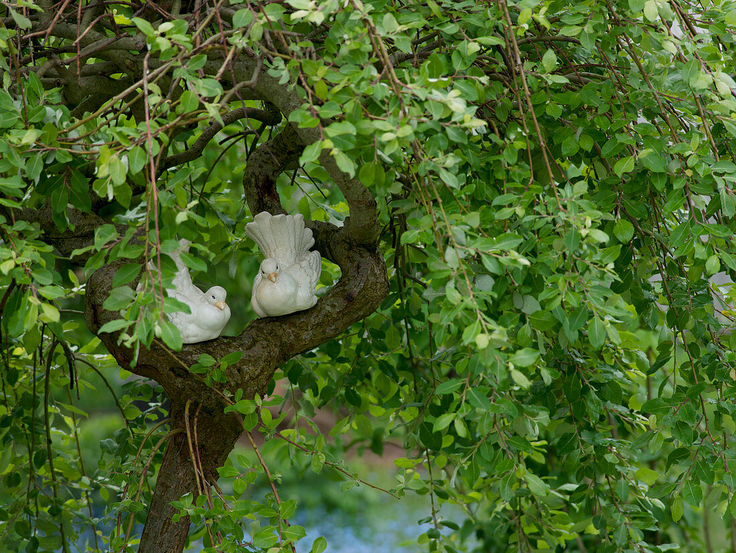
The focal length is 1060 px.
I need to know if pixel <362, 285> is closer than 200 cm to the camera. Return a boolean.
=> true
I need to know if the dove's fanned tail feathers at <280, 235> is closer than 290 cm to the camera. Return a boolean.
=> true
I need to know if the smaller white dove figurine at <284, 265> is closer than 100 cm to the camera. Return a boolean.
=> false
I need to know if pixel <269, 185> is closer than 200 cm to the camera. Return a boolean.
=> true
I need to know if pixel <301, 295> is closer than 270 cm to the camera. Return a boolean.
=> true
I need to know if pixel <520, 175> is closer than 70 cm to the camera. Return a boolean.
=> false
